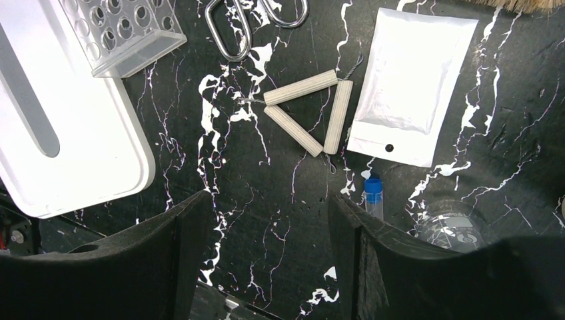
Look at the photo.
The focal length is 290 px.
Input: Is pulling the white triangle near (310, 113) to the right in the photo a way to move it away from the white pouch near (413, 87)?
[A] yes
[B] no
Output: [B]
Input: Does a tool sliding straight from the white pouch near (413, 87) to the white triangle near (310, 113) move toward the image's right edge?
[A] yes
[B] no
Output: [B]
